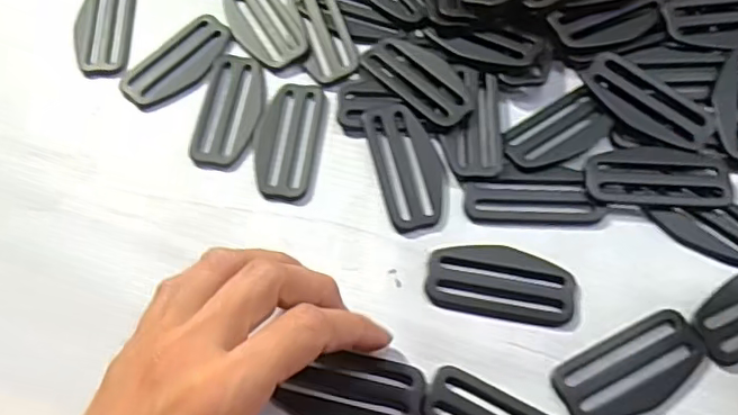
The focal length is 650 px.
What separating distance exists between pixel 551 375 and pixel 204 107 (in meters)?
0.19

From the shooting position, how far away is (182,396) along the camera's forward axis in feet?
0.63

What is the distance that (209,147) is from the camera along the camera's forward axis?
0.29 m

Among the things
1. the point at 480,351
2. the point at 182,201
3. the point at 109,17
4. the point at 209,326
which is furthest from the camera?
the point at 109,17

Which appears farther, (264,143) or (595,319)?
(264,143)

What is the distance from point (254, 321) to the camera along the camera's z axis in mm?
218

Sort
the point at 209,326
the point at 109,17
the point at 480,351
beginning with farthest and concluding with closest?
the point at 109,17 → the point at 480,351 → the point at 209,326

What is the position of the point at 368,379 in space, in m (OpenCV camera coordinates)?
(0.000, 0.066, 0.248)

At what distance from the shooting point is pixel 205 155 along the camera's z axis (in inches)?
11.45

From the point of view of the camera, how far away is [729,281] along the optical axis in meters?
0.27

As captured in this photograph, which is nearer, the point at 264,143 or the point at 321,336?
the point at 321,336

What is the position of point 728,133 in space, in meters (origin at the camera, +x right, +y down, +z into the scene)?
(0.157, -0.033, 0.290)

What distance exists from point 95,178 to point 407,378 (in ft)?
0.54

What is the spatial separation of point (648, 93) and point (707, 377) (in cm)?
12.4

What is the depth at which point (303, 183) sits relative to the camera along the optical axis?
11.22 inches

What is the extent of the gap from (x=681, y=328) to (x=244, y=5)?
0.818 feet

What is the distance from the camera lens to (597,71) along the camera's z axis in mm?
298

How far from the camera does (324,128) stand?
0.30 meters

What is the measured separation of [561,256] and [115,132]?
20.9 cm

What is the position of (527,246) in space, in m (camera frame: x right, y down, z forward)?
(0.066, 0.016, 0.274)

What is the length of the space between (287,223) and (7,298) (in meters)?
0.12

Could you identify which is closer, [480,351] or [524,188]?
[480,351]

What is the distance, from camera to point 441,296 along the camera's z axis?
26.2 cm
